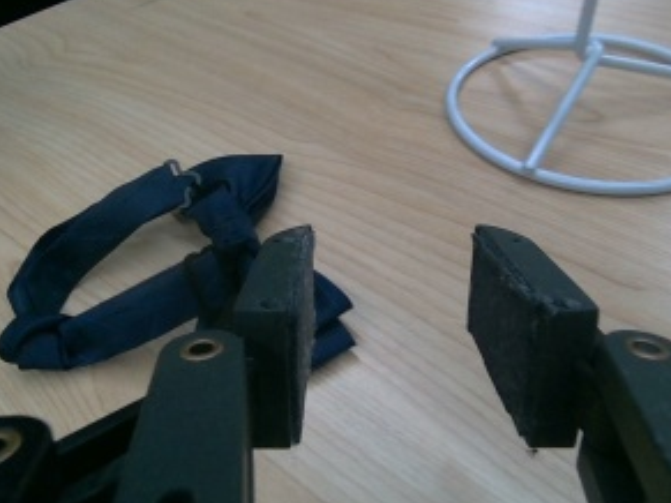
Determine whether the spot at pixel x=146, y=349 or the spot at pixel x=418, y=224 is closer to the camera.
Answer:
the spot at pixel x=146, y=349
how far apart the spot at pixel x=26, y=206 and the spot at pixel x=367, y=287
Answer:
16.8 cm
Check if the spot at pixel x=649, y=351 is closer to camera than the spot at pixel x=56, y=280. (Y/N)
Answer:
Y
Farther one, the spot at pixel x=367, y=287 or the spot at pixel x=26, y=206?
Answer:
the spot at pixel x=26, y=206
